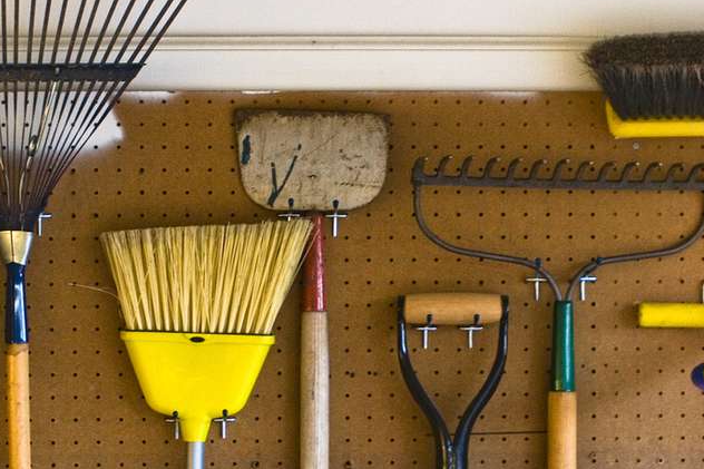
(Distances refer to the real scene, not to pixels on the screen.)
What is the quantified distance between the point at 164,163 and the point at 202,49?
0.17 meters

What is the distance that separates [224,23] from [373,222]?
359mm

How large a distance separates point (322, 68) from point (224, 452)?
570 mm

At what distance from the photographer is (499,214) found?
1.55 metres

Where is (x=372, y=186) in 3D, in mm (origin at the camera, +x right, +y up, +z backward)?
(29, 66, -1525)

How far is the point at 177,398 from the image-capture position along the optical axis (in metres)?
1.49

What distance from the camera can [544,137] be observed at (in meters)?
1.56

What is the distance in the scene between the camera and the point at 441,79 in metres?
1.57

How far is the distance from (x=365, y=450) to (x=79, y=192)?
55 centimetres

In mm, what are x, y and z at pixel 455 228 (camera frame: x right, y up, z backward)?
(148, 7, -1553)

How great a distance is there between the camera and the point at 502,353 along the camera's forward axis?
1.49 metres

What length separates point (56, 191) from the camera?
1572mm

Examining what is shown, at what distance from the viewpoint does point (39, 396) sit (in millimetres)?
1551

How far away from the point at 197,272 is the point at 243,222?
10 cm

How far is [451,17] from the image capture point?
159 cm

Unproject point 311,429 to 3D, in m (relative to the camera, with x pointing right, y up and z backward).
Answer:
(-0.06, -0.27, -1.49)

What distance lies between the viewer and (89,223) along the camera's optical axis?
157cm

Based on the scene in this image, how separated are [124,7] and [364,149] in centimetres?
42
